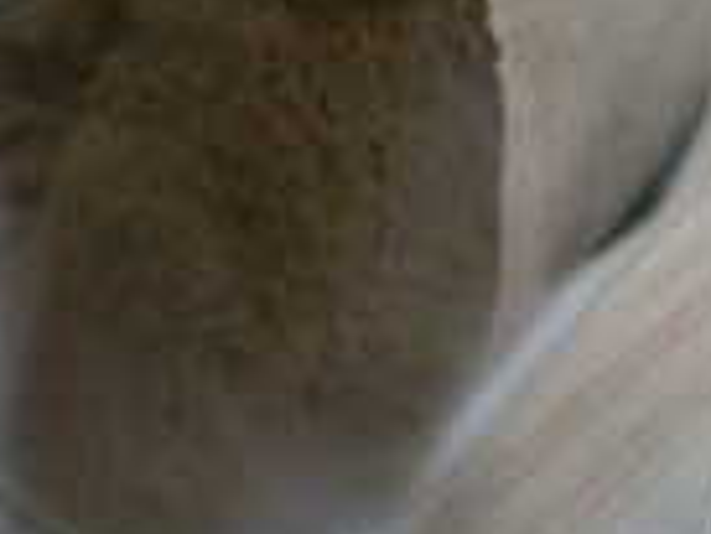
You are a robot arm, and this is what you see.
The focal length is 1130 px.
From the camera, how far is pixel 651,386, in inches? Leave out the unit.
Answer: 5.6
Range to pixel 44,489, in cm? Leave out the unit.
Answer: 10.9
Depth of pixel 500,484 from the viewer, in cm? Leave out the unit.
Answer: 13.1
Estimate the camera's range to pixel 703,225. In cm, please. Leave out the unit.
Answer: 16.0
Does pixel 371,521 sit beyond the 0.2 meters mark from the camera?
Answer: No.
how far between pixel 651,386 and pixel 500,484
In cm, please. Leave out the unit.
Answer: 2.4
